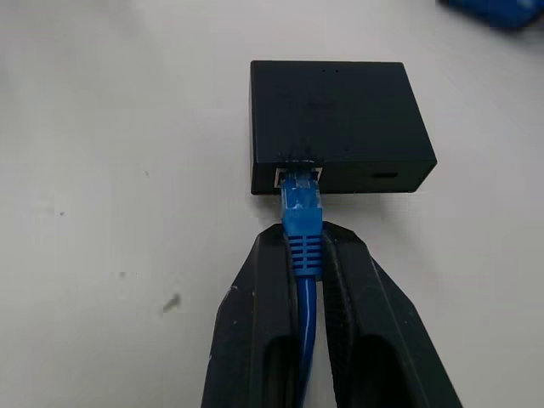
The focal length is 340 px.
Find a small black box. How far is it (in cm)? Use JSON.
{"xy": [341, 119], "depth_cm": 9.9}
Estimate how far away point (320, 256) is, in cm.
8.7
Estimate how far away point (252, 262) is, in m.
0.08
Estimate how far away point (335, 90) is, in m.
0.10
